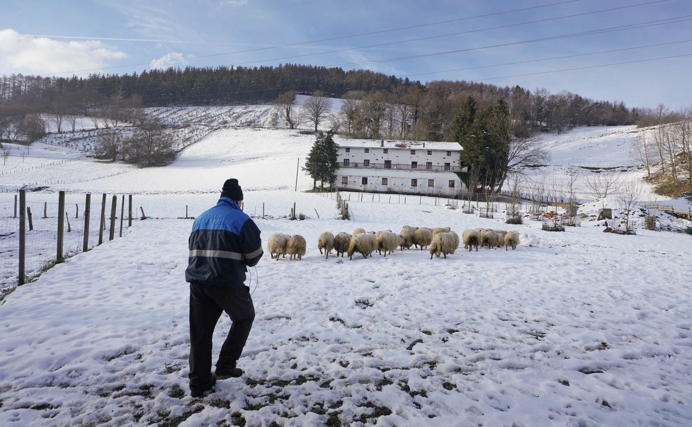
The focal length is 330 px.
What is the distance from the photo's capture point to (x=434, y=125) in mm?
73188

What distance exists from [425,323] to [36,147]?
9032cm

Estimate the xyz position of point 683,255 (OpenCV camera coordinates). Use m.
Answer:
(14.89, 1.83, 14.35)

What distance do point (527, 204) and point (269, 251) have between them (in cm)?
4210

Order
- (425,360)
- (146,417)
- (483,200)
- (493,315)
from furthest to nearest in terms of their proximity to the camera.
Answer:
(483,200), (493,315), (425,360), (146,417)

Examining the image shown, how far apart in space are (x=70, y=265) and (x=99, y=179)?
50.3 metres

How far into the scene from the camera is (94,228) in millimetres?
17938

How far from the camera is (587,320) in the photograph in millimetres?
6598

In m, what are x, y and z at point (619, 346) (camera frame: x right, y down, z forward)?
(4.63, 2.25, 5.50)

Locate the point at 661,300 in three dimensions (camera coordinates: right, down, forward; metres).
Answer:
(7.78, 2.14, 8.02)

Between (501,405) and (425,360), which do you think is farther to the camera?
(425,360)

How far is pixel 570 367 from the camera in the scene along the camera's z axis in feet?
15.6

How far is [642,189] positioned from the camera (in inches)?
1827

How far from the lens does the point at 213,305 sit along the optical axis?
4.03 m

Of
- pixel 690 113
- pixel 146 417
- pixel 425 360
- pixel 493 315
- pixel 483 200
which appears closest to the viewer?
pixel 146 417

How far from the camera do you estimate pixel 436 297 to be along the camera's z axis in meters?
7.79

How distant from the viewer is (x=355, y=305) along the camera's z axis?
7.23m

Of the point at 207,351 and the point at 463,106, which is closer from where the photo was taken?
the point at 207,351

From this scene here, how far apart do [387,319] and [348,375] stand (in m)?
2.20

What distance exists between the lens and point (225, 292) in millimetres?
3914

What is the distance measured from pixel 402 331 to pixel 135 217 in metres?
23.1

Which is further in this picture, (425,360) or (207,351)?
(425,360)

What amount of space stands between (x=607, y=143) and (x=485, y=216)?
65.3 metres
